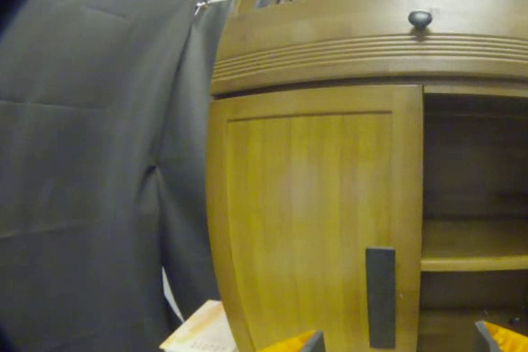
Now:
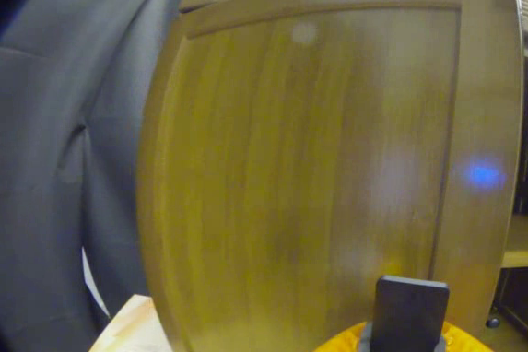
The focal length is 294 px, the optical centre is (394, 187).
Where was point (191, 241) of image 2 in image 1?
[279, 223]
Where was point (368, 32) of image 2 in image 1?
[349, 116]
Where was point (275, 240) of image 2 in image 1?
[320, 218]
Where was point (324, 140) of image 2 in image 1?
[337, 171]
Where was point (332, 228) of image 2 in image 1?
[344, 210]
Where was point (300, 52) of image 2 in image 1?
[321, 129]
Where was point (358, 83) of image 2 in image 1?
[348, 143]
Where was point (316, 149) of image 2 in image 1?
[334, 175]
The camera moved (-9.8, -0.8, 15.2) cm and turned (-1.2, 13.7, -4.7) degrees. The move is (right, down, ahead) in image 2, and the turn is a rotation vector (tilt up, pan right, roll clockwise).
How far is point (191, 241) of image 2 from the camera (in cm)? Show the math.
In image 1: (279, 223)
Lens distortion: too large to triangulate
Depth by eye ≈ 14.1 cm
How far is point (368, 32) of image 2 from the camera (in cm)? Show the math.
In image 1: (349, 116)
Lens distortion: too large to triangulate
Depth by eye ≈ 13.4 cm
